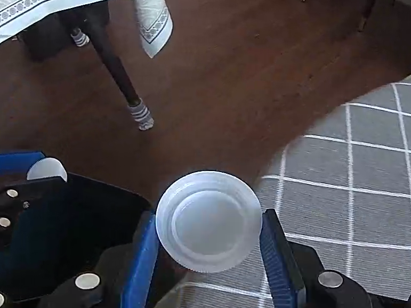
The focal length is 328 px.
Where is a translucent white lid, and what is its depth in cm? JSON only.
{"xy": [208, 220], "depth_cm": 12.3}
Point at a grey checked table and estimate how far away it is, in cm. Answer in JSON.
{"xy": [396, 200], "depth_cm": 16.1}
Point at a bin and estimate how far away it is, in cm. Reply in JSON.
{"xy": [71, 232], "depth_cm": 55.7}
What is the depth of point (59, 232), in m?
0.526
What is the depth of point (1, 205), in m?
0.160
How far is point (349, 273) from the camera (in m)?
0.139
